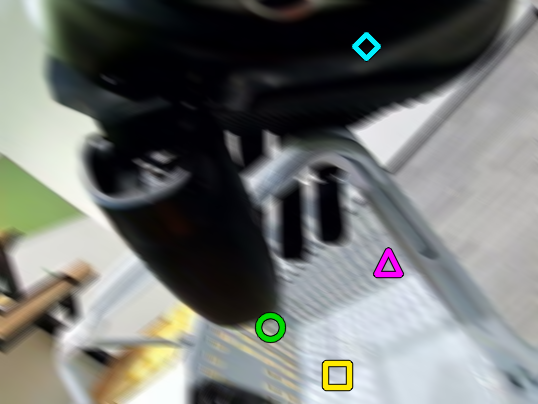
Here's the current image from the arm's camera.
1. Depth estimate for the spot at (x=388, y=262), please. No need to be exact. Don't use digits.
three hundred sixty-eight millimetres
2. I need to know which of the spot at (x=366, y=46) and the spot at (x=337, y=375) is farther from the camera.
the spot at (x=337, y=375)
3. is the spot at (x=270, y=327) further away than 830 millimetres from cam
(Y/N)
N
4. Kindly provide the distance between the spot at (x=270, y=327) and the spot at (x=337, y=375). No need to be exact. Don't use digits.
one hundred nine millimetres
